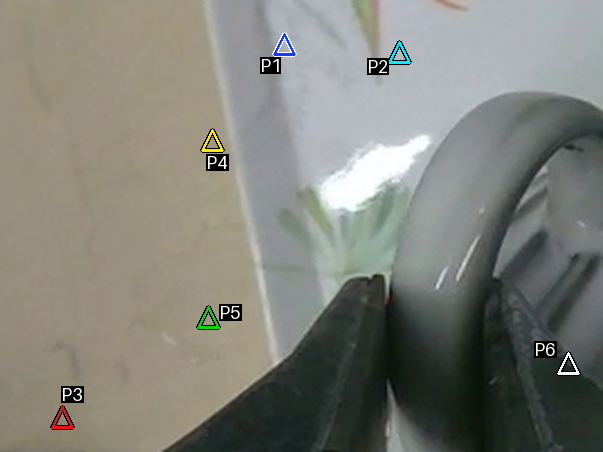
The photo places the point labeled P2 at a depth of 28 cm.
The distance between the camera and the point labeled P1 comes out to 31 cm.
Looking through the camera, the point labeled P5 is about 35 cm away.
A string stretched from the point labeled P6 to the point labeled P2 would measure 19 cm.
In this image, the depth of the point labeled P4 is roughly 34 cm.
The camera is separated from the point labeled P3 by 40 cm.
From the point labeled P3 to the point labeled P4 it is 13 cm.
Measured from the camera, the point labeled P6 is 10 cm away.
